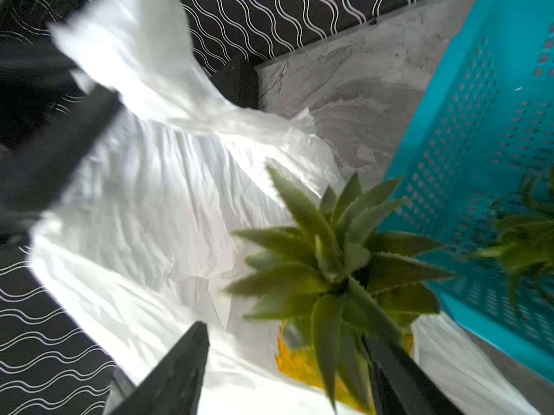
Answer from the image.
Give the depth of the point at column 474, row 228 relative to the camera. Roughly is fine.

approximately 23 centimetres

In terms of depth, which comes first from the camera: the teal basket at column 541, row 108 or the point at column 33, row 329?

the teal basket at column 541, row 108

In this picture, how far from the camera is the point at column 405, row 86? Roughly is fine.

approximately 32 centimetres

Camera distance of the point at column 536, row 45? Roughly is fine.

approximately 20 centimetres

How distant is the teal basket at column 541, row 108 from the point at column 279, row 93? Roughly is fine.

approximately 39 centimetres

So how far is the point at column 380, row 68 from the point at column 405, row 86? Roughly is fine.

approximately 6 centimetres

